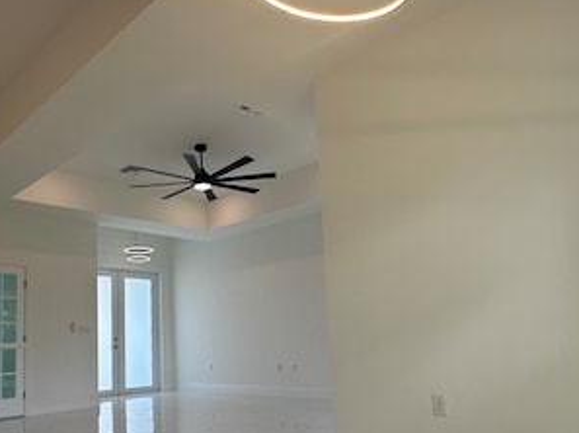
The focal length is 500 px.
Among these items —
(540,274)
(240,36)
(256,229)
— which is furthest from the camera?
(256,229)

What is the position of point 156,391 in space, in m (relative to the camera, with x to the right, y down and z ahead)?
(-2.50, 3.29, 8.76)

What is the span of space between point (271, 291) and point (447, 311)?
526 centimetres

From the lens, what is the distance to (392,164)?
3.56 metres

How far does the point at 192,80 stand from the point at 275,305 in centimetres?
492

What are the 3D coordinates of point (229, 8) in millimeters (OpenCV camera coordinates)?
(-380, -1186, 3123)

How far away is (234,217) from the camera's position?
780cm

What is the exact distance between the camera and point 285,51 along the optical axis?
3.71 metres

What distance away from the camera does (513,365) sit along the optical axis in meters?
2.84

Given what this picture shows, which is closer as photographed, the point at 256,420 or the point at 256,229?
the point at 256,420

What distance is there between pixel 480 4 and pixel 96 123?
115 inches

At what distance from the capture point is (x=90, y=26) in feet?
11.1

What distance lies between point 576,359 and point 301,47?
2.57 metres

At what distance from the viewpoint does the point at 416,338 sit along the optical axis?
3.21 meters

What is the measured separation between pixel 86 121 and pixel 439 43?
2730 millimetres

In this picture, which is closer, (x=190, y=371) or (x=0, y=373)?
(x=0, y=373)

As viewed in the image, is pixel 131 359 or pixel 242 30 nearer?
pixel 242 30

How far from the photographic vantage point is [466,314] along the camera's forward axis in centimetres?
305

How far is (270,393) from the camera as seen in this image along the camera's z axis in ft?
25.4

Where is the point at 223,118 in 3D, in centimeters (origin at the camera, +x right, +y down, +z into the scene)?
(-70, -94, 514)

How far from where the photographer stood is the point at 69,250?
6.92 meters

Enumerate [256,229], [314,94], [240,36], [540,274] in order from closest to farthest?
[540,274] → [240,36] → [314,94] → [256,229]

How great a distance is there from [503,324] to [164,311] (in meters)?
7.54
